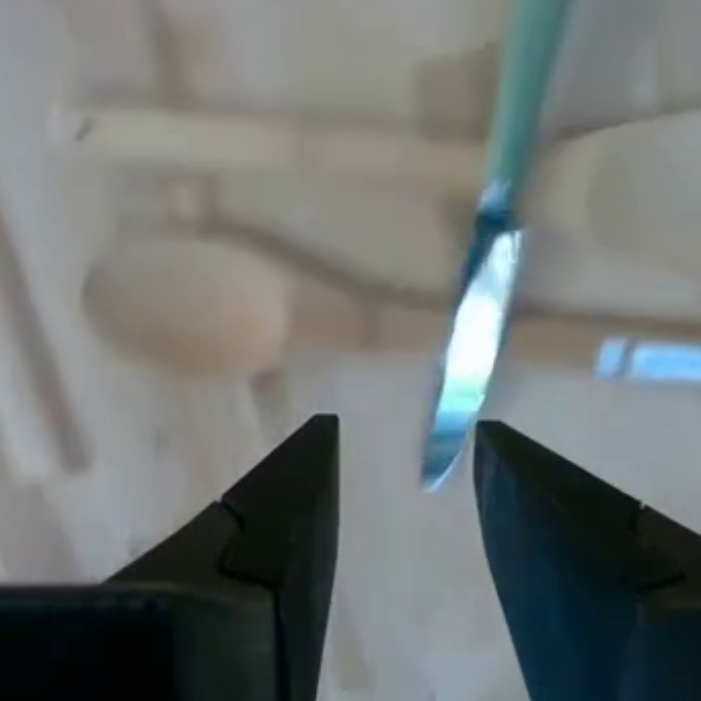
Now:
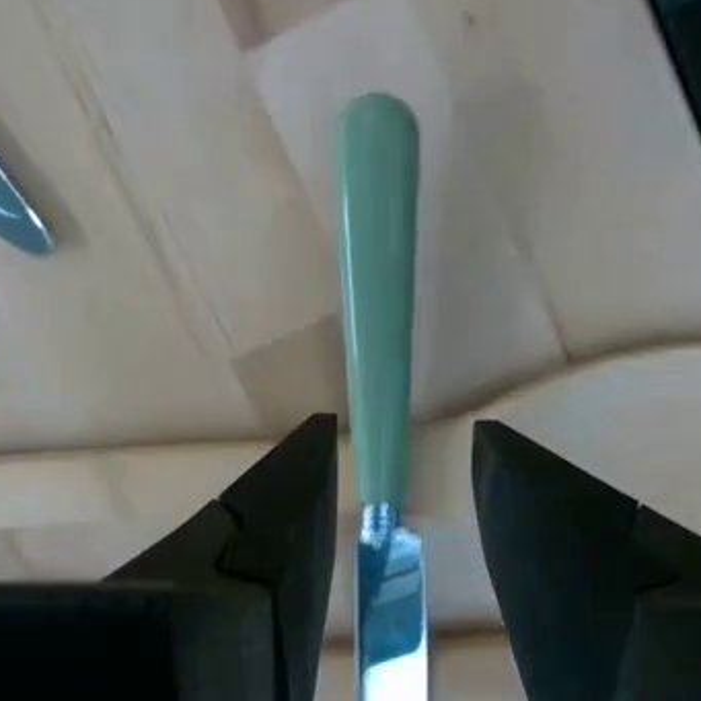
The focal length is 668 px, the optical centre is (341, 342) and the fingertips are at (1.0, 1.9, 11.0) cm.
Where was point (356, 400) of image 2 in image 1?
[500, 105]
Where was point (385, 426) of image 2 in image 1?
[521, 127]
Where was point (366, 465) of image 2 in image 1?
[499, 157]
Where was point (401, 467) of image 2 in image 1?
[524, 165]
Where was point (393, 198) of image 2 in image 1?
out of view
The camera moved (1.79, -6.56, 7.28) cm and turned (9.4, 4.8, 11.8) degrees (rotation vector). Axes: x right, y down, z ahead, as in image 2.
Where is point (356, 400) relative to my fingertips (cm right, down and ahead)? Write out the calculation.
Same point in image 1: (500, 105)
Lens distortion: small
With the camera's turn undone = (500, 105) rotated by (-9.4, -4.8, -11.8) degrees = (399, 204)
Disparity in y = 204 - 400 = -196 px
Pixels from centre = 204 - 342 = -138 px
Depth = (focal length · move down - pixels from centre · move ahead) / disparity = (668 · (-6.56) - (-138) · 7.28) / (-196) = (-4382.08 - (-1004.64)) / (-196) = -3377.44 / (-196) = 17.2 cm
Right of the camera = (x - centre x) · depth / focal length = (356 - 341) · 17.2 / 668 = 0.4 cm
Down from the camera = (y - centre y) · depth / focal length = (400 - 342) · 17.2 / 668 = 1.5 cm
Offset = (right, down, depth) - fingertips = (0.4, 1.5, 17.2) - (1.0, 1.9, 11.0) = (-0.6, -0.4, 6.2) cm
Would the fingertips close on that exact spot? no
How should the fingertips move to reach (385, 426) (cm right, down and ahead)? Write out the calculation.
Same point in image 1: (521, 127)
Lens distortion: small
With the camera's turn undone = (521, 127) rotated by (-9.4, -4.8, -11.8) degrees = (423, 220)
Disparity in y = 220 - 426 = -206 px
Pixels from centre = 220 - 342 = -122 px
Depth = (focal length · move down - pixels from centre · move ahead) / disparity = (668 · (-6.56) - (-122) · 7.28) / (-206) = (-4382.08 - (-888.16)) / (-206) = -3493.92 / (-206) = 17.0 cm
Right of the camera = (x - centre x) · depth / focal length = (385 - 341) · 17.0 / 668 = 1.1 cm
Down from the camera = (y - centre y) · depth / focal length = (426 - 342) · 17.0 / 668 = 2.1 cm
Offset = (right, down, depth) - fingertips = (1.1, 2.1, 17.0) - (1.0, 1.9, 11.0) = (0.1, 0.2, 6.0) cm
Would the fingertips close on that exact spot? no
